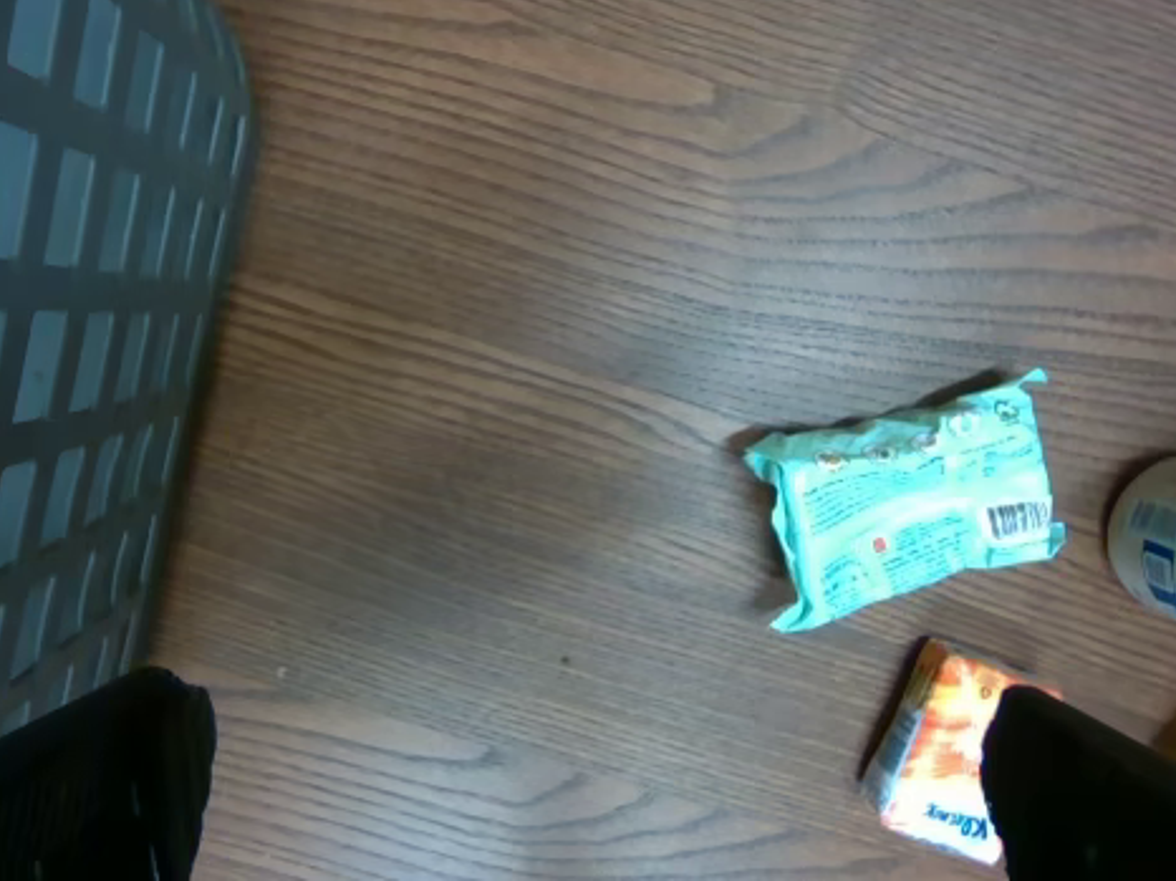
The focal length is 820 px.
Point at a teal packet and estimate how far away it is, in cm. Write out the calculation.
Position in the image: (914, 493)
Opposite edges: (779, 534), (1044, 469)
Span in pixels = √((1044 - 779)² + (534 - 469)²) = 273 px
Physical span ≈ 10.8 cm
Distance = focal length · physical span / span in pixels = 820 · 10.8 / 273 = 32.4 cm
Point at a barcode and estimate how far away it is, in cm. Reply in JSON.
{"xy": [1157, 518], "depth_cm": 30.7}
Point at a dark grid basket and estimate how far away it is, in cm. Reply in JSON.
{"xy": [23, 127], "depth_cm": 15.9}
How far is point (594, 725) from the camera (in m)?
0.34
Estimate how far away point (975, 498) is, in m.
0.32
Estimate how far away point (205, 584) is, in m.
0.34
